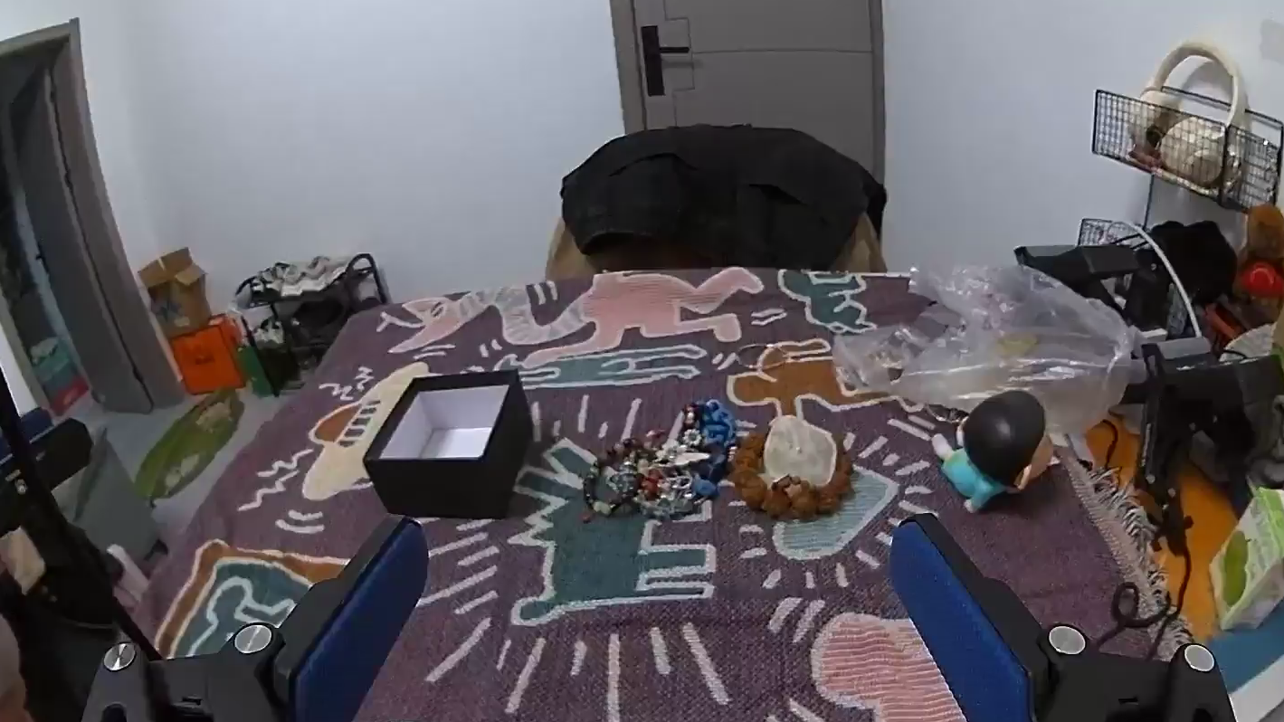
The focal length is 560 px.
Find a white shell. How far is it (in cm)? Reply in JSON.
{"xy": [801, 451], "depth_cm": 38.7}
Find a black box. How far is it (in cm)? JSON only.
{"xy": [444, 431], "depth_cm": 49.3}
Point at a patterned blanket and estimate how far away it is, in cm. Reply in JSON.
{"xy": [716, 688], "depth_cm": 26.7}
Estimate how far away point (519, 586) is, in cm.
33.9
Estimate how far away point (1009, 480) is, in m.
0.307
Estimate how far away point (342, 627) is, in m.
0.070
